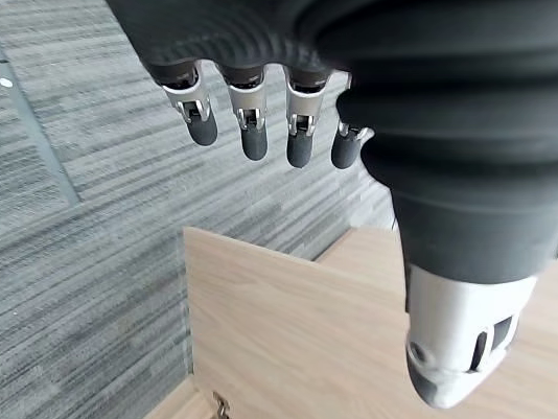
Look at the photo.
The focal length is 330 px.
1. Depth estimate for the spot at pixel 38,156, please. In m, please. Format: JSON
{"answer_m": 0.528}
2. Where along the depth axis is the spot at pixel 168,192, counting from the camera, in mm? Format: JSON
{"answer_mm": 699}
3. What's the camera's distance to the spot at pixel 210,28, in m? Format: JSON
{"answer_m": 0.075}
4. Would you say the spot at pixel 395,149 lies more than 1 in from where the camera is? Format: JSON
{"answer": true}
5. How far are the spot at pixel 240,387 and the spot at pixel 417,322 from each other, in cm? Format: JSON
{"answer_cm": 65.1}
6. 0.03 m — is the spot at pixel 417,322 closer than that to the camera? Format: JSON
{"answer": false}
